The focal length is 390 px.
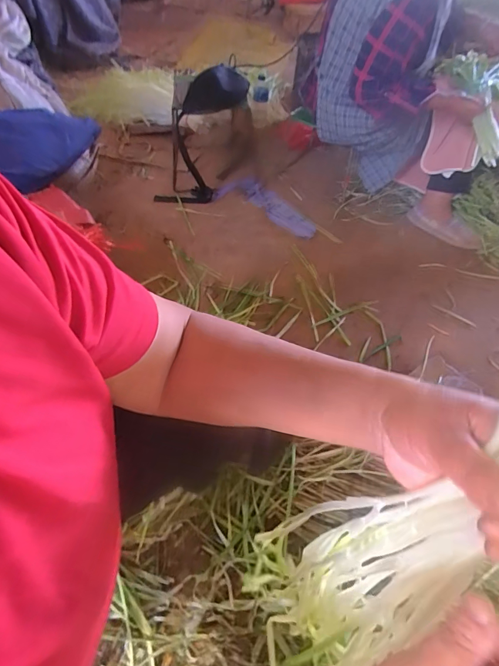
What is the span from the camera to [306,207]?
4.383ft

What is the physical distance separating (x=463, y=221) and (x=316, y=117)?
59.2 cm

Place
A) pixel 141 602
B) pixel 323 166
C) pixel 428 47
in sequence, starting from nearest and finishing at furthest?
pixel 141 602, pixel 428 47, pixel 323 166

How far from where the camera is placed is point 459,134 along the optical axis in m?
0.997

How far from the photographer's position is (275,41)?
7.429 ft

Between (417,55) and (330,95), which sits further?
(330,95)

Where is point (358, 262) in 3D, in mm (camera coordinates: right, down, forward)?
(329, -215, 1146)

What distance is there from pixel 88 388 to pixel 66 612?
0.122m

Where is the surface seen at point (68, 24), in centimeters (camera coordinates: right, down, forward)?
(-86.9, -149.5, 176.4)

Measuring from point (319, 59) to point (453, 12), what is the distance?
35.5 cm

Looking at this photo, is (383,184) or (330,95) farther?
(383,184)

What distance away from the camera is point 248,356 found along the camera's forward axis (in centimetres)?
31.0

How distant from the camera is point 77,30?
1.762 m

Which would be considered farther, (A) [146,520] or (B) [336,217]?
(B) [336,217]

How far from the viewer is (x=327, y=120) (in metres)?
1.111

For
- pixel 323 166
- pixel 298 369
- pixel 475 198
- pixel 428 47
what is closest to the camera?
pixel 298 369

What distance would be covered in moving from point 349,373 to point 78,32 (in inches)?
90.33

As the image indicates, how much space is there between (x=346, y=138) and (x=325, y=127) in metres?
0.090

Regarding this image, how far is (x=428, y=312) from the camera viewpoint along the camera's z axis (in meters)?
1.079

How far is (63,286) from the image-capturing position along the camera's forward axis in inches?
8.94

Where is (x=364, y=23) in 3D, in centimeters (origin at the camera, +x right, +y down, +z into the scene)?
(27.5, -73.8, 85.0)

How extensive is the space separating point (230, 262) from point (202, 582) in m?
0.747

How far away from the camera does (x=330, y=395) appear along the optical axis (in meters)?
0.276
